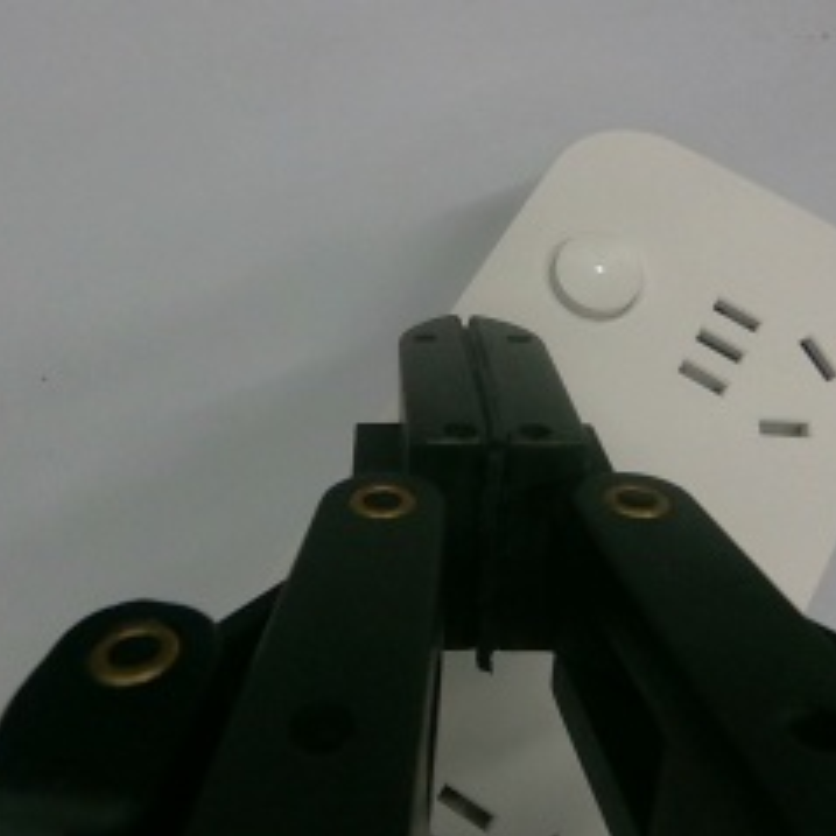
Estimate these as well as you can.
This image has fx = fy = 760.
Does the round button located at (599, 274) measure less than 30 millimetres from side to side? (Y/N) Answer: Y
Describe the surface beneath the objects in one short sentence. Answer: The surface is plain, smooth-looking and pale grey.
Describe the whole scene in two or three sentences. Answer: A black gripper with closed jaws and brass-coloured rings at its joints reaches over a white power strip with rounded corners. The power strip has a round domed button and several socket slots, and it lies on a plain, pale grey surface.
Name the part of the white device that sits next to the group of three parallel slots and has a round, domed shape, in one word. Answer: Button
